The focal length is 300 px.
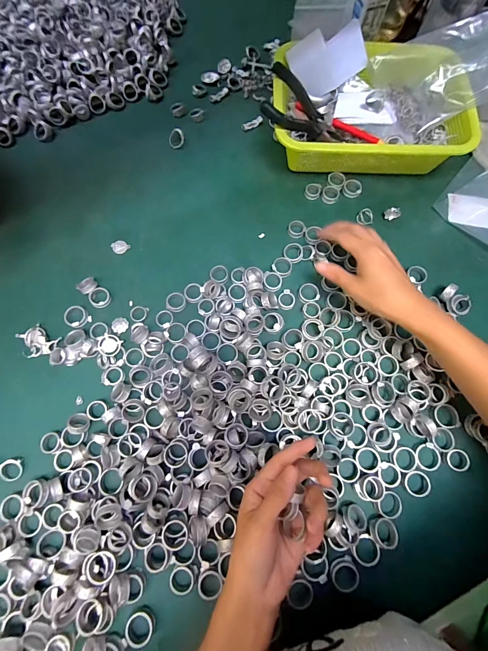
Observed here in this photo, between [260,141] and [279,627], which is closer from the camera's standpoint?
[279,627]

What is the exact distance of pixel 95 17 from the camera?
505mm

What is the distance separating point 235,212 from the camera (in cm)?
43.8

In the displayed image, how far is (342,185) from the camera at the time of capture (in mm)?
446

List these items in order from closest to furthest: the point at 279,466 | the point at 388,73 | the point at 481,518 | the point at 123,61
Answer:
the point at 279,466, the point at 481,518, the point at 388,73, the point at 123,61

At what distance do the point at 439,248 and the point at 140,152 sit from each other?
0.47 m

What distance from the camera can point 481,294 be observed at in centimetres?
41.5

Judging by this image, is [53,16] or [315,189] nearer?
[315,189]

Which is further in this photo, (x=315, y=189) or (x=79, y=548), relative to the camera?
(x=315, y=189)

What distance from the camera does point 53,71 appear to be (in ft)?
1.55

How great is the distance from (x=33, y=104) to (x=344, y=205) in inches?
19.61

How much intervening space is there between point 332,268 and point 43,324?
36.5 centimetres

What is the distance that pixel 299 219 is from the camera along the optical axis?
0.43 metres

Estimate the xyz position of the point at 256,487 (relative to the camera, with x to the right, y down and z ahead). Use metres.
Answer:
(0.011, 0.150, 0.277)

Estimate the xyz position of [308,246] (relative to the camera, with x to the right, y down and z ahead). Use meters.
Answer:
(0.089, -0.108, 0.412)

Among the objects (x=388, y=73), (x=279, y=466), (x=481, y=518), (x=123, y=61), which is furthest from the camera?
(x=123, y=61)

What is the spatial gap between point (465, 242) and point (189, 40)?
1.907ft

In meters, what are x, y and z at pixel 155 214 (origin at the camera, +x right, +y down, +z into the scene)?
(-0.128, -0.162, 0.436)

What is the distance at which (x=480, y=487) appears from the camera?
33.4 cm

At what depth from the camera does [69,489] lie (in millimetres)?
316

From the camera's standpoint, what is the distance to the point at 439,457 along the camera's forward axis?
0.34m

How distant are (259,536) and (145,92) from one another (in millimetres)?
626

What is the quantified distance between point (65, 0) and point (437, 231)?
72.9cm
